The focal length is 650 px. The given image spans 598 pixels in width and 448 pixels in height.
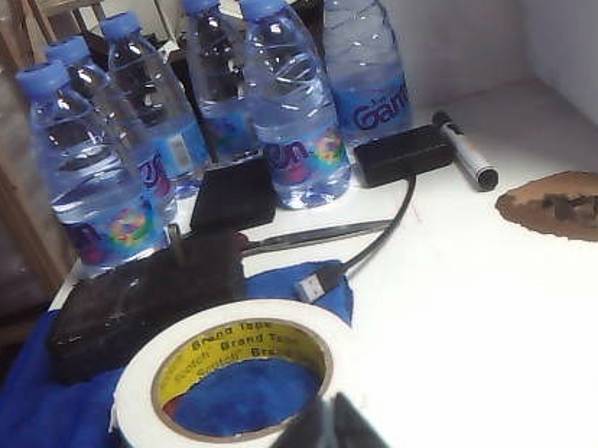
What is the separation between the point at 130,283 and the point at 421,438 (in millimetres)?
204

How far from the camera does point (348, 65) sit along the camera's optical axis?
0.580 meters

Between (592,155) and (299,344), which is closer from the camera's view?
(299,344)

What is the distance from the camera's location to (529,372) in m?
0.326

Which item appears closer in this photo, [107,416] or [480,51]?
[107,416]

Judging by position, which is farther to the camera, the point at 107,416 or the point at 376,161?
the point at 376,161

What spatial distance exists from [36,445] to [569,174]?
39.1 cm

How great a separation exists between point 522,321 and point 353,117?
0.970 feet

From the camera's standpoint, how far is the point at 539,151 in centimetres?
51.9

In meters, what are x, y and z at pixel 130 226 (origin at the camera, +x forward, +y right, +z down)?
(0.518, -0.131, 0.002)

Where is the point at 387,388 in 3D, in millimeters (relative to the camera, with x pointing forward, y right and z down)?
(345, 47, 88)

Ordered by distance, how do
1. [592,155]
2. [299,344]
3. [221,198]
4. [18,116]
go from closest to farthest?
1. [299,344]
2. [592,155]
3. [221,198]
4. [18,116]

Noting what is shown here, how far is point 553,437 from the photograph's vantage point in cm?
29.0

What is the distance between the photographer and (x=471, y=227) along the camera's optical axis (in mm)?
454

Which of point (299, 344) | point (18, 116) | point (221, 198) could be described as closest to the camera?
point (299, 344)

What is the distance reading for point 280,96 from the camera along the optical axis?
516 mm

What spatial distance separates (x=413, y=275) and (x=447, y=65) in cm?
31.7

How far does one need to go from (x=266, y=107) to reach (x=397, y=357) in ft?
0.806

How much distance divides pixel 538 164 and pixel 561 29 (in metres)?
0.117

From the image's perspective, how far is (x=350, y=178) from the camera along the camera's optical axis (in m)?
0.577

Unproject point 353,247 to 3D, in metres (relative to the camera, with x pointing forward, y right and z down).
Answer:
(0.478, 0.040, 0.018)

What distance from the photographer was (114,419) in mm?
317

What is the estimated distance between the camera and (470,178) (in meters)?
0.515
